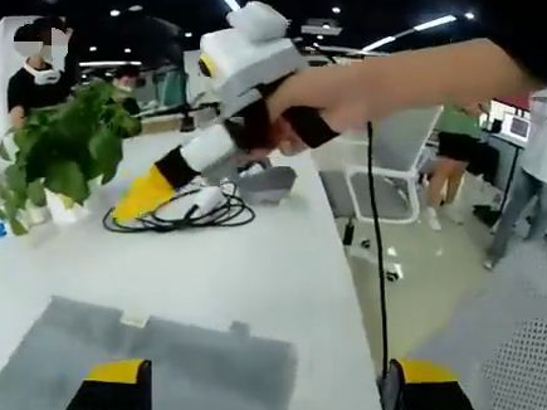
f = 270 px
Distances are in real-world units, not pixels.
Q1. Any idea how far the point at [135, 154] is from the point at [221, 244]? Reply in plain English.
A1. About 0.89 meters apart.

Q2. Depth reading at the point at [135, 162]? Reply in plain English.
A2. 0.90 meters or so.

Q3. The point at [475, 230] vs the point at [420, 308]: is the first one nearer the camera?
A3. no

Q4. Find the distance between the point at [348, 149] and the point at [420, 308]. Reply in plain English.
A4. About 0.99 meters apart.

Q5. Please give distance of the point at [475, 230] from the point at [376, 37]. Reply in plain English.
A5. They're about 5.00 meters apart.

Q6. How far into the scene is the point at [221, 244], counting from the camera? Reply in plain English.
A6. Around 0.40 meters.

